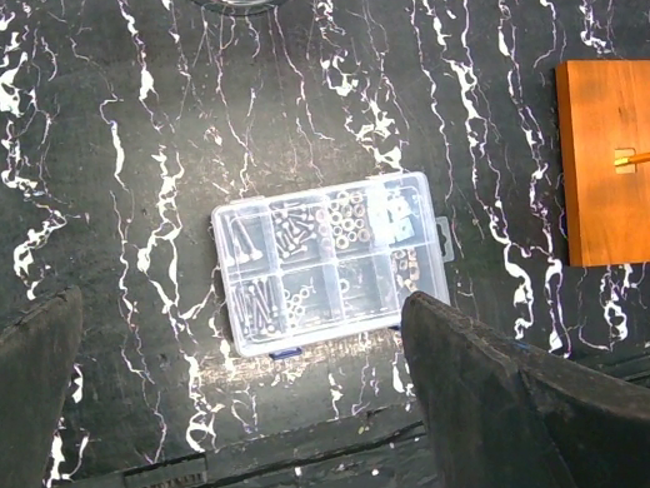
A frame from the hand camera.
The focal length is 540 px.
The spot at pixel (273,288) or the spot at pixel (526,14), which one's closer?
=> spot at pixel (273,288)
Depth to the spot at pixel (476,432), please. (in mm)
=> 109
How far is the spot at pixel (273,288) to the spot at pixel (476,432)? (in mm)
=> 375
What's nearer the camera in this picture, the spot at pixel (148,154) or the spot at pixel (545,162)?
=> spot at pixel (148,154)
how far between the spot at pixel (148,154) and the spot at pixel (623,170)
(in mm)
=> 484
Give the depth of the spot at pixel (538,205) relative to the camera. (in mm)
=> 598
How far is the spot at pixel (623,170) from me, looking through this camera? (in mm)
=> 604
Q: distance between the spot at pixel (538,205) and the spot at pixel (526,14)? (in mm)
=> 203
